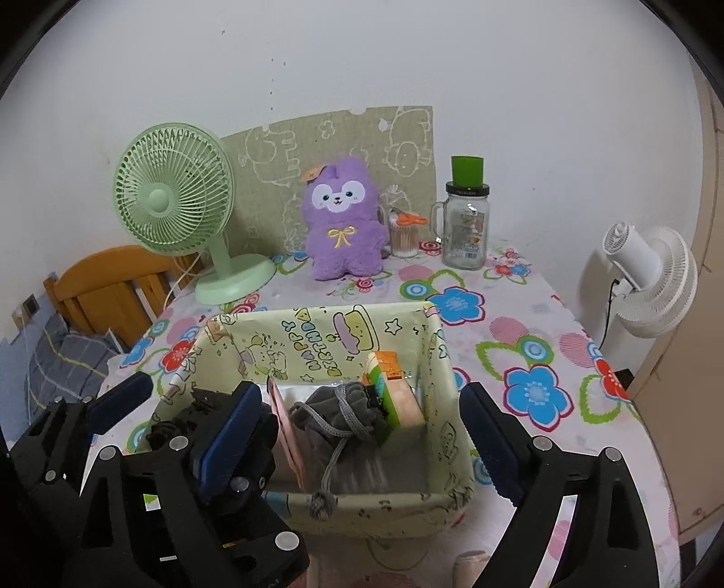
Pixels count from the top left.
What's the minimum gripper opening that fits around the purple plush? 5.0 inches.
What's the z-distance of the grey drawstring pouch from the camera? 6.5 inches.
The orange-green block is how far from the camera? 7.5 inches.
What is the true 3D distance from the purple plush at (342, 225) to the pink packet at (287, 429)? 13.4 inches.
